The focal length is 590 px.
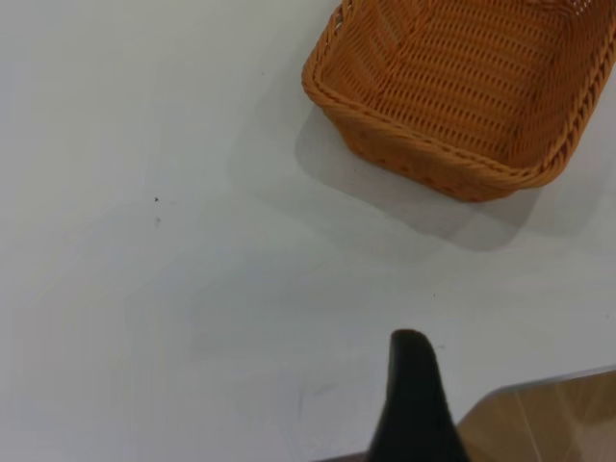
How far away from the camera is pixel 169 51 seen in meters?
0.57

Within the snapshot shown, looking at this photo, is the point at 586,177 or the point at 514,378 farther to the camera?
the point at 586,177

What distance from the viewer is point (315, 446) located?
403 millimetres

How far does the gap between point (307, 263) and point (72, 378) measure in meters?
0.19

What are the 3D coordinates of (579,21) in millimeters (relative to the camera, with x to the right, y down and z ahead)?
(235, -192, 527)

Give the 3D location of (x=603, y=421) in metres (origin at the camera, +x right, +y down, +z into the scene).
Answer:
(0.653, 0.416, 1.351)

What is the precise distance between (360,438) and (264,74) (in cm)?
33.7

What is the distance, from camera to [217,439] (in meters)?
0.41

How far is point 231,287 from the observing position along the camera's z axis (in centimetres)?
45.7

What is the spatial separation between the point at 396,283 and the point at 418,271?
0.80 inches

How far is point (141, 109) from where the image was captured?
1.771ft

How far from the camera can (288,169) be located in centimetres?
50.5

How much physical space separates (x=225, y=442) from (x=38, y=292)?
190 millimetres

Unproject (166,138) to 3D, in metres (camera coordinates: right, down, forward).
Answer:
(-0.132, -0.089, 0.524)

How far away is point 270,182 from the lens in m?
0.50

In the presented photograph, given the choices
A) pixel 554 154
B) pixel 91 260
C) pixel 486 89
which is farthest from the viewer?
pixel 486 89

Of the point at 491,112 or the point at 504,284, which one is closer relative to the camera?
the point at 504,284

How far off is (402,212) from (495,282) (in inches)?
3.59

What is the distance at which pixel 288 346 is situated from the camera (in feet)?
1.43

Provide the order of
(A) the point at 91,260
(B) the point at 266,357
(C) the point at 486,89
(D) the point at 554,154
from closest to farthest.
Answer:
(D) the point at 554,154 < (B) the point at 266,357 < (A) the point at 91,260 < (C) the point at 486,89

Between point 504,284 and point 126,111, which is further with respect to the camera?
point 126,111

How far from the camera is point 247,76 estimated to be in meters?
0.55

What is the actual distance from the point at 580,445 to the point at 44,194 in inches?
50.14
